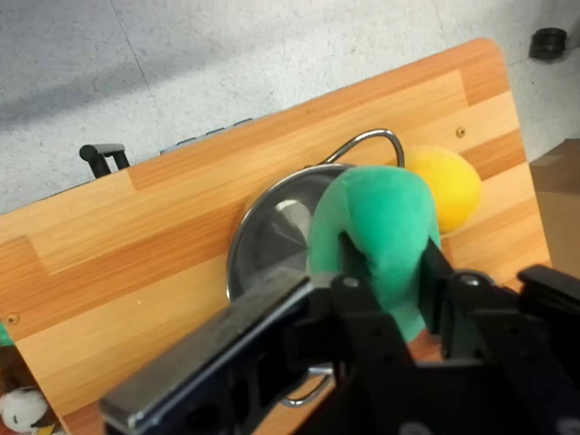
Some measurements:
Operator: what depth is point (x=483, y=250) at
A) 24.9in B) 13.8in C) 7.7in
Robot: B
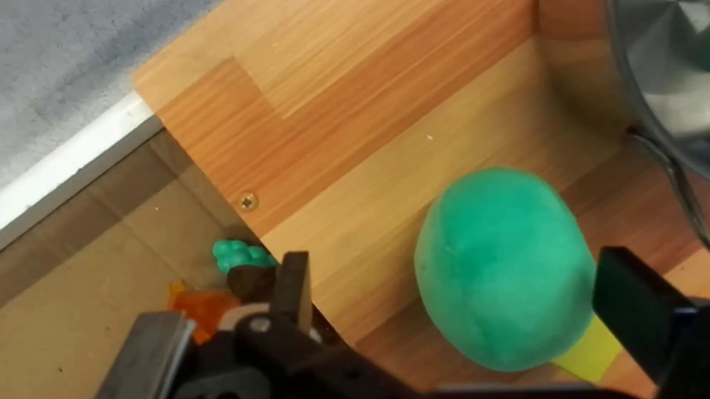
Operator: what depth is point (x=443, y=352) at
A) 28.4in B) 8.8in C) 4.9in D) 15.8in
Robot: B
